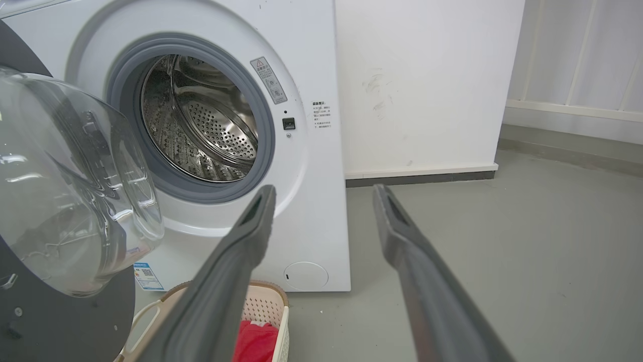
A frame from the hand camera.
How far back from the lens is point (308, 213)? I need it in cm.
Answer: Roughly 54.9 cm.
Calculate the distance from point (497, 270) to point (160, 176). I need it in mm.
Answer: 938 mm or so.
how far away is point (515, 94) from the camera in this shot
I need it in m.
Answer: About 1.431 m from the camera.
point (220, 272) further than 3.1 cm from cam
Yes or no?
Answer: Yes
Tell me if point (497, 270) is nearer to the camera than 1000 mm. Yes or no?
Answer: Yes
